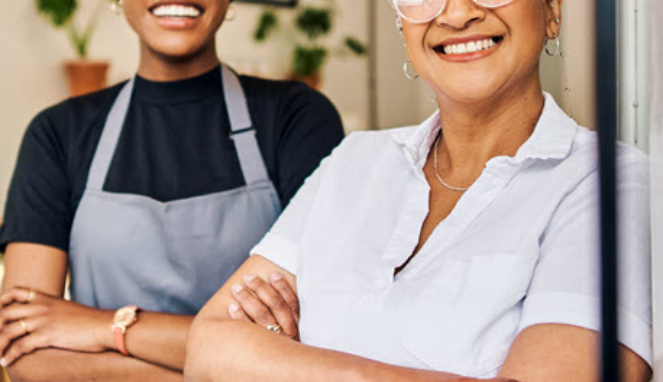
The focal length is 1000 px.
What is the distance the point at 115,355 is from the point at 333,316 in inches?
18.1

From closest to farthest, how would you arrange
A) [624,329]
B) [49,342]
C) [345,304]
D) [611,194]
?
[611,194]
[624,329]
[345,304]
[49,342]

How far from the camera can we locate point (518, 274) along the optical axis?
1025 mm

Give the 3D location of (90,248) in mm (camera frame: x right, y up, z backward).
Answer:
(-393, -94, -1603)

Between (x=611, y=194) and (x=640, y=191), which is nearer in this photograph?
(x=611, y=194)

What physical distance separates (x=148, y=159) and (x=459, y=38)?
675 mm

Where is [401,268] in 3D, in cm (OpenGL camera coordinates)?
(8, -9, -114)

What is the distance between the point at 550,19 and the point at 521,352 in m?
0.42

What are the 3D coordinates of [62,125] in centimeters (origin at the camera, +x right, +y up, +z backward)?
(-45, 11, -165)

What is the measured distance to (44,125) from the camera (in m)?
1.65

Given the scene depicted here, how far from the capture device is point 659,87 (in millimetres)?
903

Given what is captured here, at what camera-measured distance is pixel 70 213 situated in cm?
162

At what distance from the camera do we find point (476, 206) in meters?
1.10

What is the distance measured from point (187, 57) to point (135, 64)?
2.52 meters

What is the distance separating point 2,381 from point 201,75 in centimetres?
169

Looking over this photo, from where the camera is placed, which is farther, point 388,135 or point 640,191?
point 388,135

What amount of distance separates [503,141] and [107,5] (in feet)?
10.2

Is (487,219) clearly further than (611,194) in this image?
Yes

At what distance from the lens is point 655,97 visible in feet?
3.06

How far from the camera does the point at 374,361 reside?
1074 mm

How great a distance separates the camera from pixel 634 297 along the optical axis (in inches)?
38.2

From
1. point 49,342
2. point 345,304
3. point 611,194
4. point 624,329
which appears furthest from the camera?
point 49,342

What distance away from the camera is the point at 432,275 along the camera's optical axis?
1084mm
